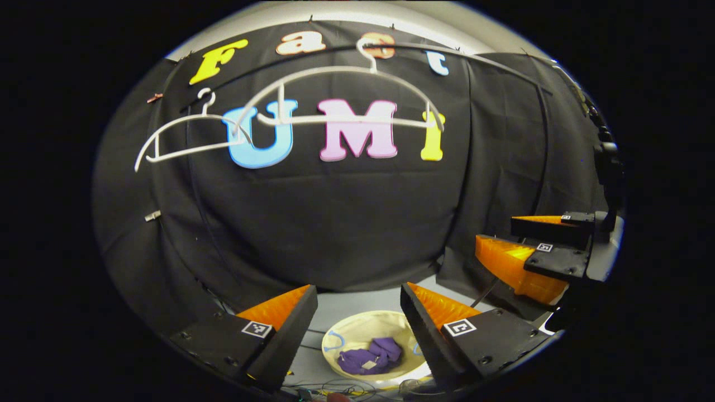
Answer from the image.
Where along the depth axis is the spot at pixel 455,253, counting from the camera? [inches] 41.8in
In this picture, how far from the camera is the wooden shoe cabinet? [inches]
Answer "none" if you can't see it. none
